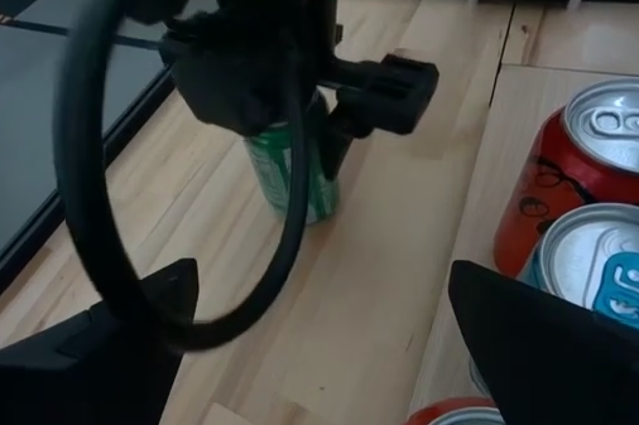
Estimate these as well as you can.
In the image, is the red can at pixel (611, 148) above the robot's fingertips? yes
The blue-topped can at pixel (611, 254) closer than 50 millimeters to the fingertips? no
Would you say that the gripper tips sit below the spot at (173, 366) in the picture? no
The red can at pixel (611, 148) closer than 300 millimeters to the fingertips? yes
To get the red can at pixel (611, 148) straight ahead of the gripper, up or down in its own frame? up
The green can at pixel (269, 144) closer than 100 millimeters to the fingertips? no
